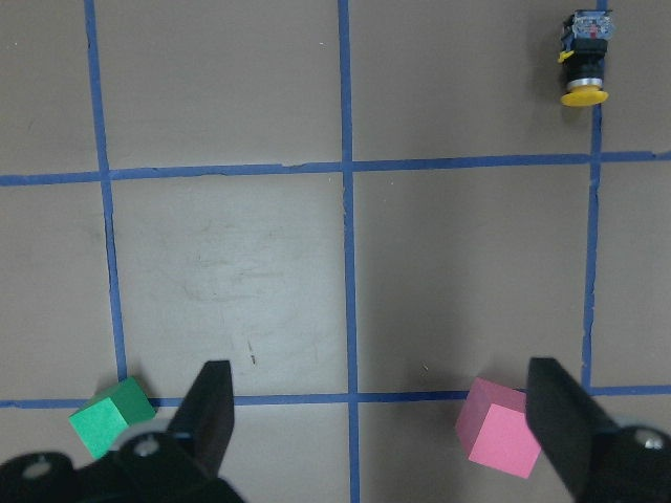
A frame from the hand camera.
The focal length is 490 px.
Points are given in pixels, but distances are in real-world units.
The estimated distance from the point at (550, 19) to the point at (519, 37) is 33 mm.
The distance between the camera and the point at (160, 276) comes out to 490 mm.
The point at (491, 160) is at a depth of 470 mm.
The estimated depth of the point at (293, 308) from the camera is 493 mm.
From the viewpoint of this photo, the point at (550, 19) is 454 mm away.
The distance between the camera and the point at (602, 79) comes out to 433 mm.
